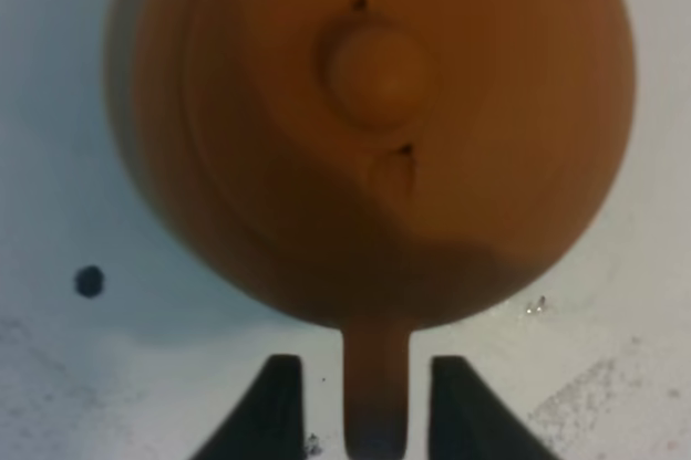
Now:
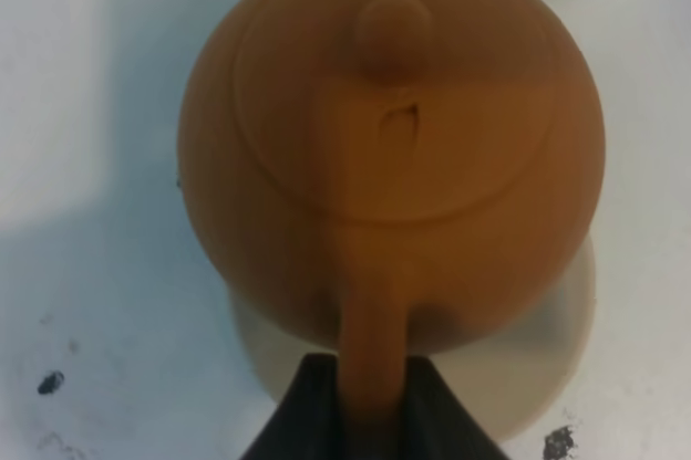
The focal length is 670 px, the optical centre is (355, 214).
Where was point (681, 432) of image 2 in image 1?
[653, 271]
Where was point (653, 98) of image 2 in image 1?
out of view
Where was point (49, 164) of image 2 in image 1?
out of view
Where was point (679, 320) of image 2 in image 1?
[688, 142]
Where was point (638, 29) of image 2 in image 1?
out of view
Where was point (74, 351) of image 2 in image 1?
out of view
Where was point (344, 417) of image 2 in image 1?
on the gripper
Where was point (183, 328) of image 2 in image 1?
[47, 43]
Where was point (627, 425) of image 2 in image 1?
[596, 254]
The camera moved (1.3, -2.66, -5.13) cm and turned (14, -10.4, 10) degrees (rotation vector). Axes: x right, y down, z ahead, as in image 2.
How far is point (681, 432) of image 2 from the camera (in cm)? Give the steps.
In image 1: (653, 271)
Lens distortion: small
With the camera's turn undone = (653, 271) rotated by (-14, 10.4, -10) degrees = (854, 384)
Shift in x = 854 - 681 = 173 px
Pixels from centre = 854 - 355 = 499 px
Depth = (focal length * move right - pixels from centre * move ahead) / shift = (670 * 1.3 - 499 * (-5.13)) / 173 = (871 - (-2559.87)) / 173 = 3430.87 / 173 = 19.8 cm
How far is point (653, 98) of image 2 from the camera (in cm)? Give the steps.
In image 1: out of view, so can't triangulate
Depth ~ 20.5 cm
